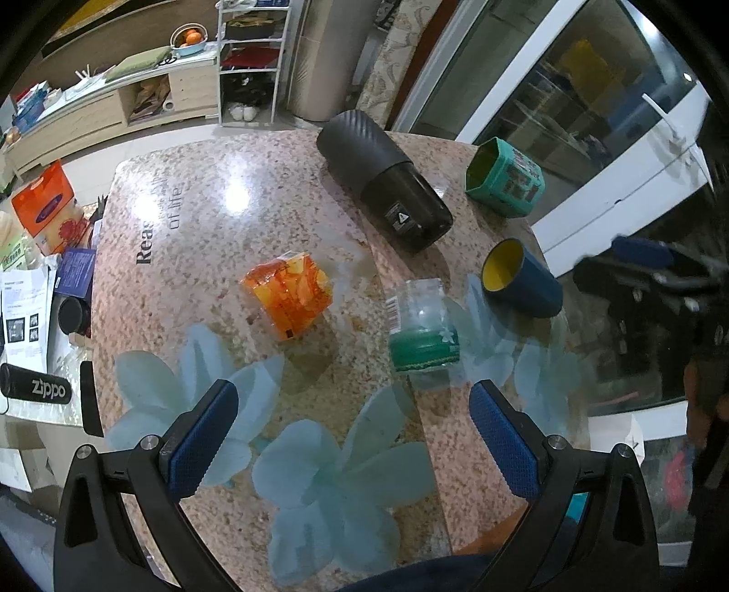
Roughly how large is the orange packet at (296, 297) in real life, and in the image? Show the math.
Real size ~ 5.9 cm
Endpoints: (271, 261), (313, 321)
Apparent size = sqrt((313 - 271)**2 + (321 - 261)**2) = 73 px
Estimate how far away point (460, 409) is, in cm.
27.9
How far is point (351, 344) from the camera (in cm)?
26.9
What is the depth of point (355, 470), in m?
0.230
